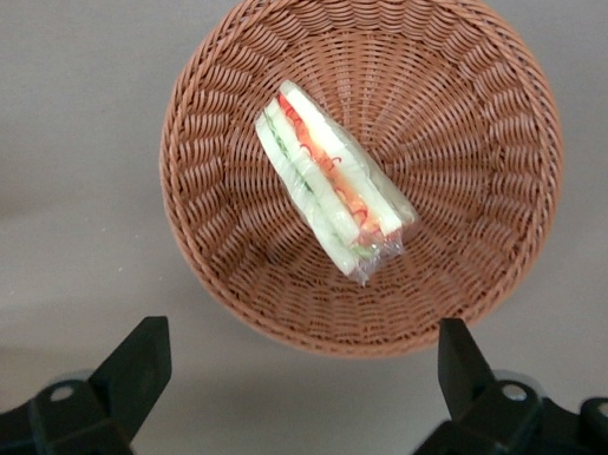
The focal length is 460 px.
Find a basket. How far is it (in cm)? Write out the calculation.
Location: (492, 243)
Edges: (163, 131), (558, 188)
Apparent size = sqrt((558 - 163)**2 + (188 - 131)**2) = 399 px
True size ~ 28.7 cm
Distance = focal length * true size / apparent size = 460 * 28.7 / 399 = 33.1 cm
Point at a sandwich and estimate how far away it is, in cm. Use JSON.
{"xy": [333, 183], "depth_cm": 28.8}
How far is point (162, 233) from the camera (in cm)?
39.9
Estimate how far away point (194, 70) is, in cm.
31.7
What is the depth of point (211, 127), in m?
0.353
